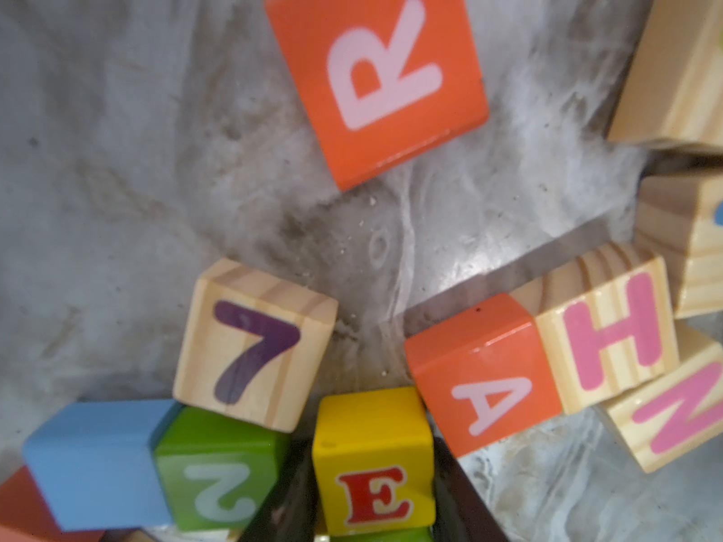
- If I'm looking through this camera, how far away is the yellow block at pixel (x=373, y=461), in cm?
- The camera is 7.2 centimeters from the yellow block at pixel (x=373, y=461).
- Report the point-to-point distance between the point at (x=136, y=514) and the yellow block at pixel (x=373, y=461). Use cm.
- It's about 6.6 centimeters.
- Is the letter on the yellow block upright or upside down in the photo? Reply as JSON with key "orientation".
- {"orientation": "upright"}
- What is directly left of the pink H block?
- the orange block with a white A
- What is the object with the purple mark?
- a wooden number block
